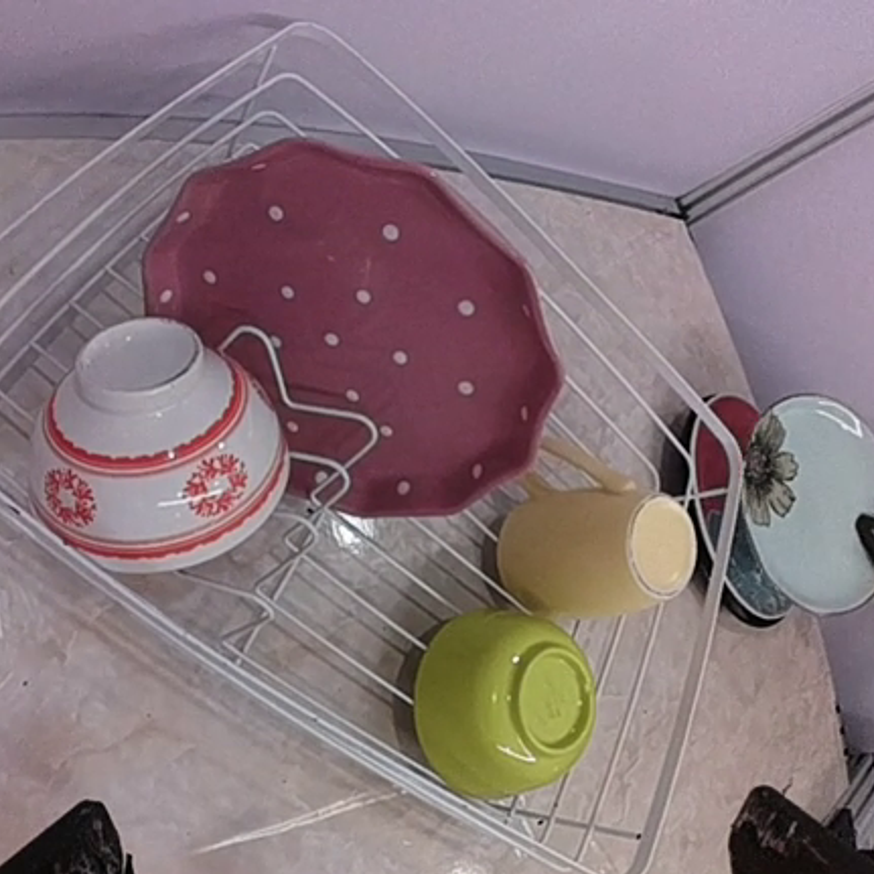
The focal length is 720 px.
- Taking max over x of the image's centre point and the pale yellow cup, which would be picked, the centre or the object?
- the object
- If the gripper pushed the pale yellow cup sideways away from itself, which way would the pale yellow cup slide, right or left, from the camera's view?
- right
